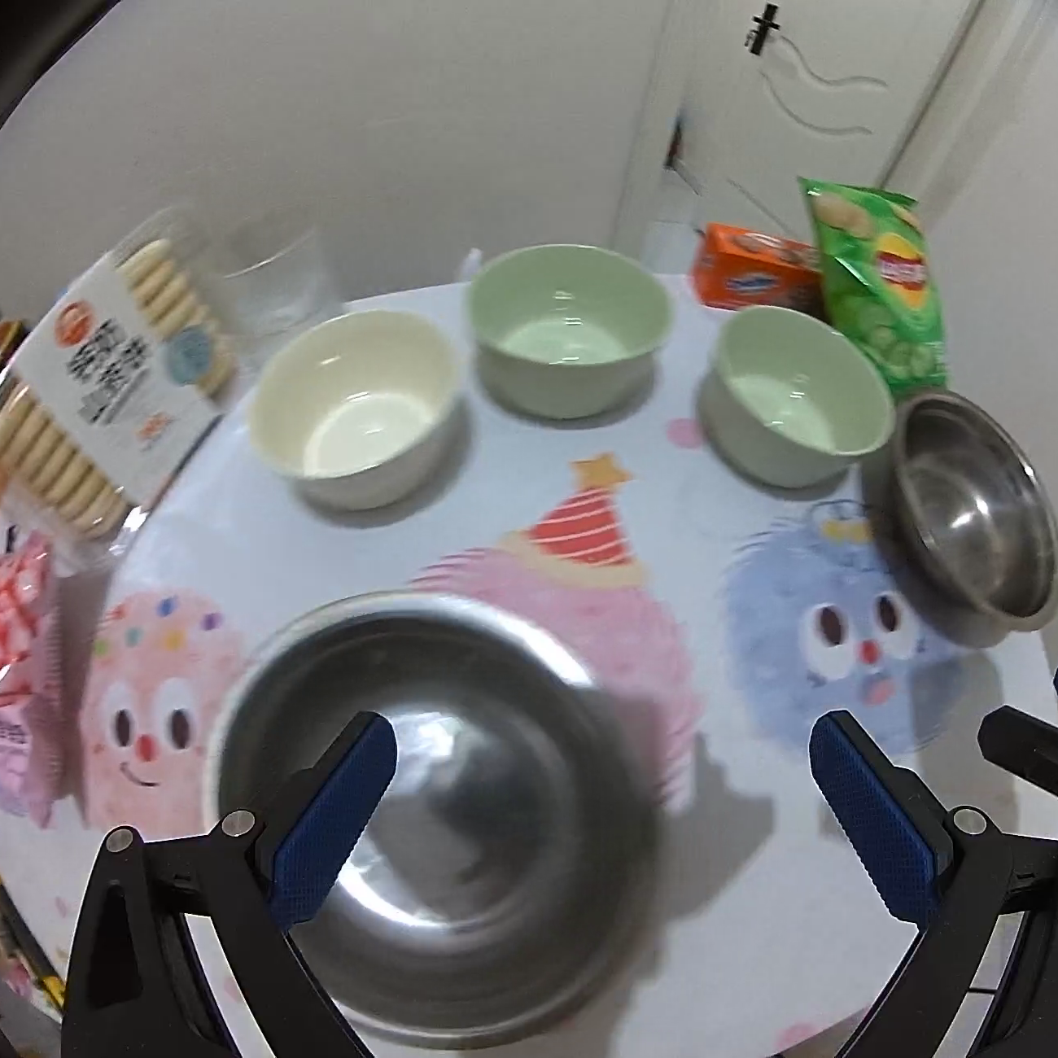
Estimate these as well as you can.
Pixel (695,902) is 0 millimetres above the work surface.
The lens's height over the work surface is 237 millimetres.
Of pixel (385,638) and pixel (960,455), pixel (960,455) is lower.
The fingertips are 104 millimetres off the work surface.
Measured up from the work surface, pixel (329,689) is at 31 millimetres.
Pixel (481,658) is 40 millimetres above the work surface.
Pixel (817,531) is 0 millimetres above the work surface.
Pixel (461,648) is 42 millimetres above the work surface.
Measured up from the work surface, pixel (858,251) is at 101 millimetres.
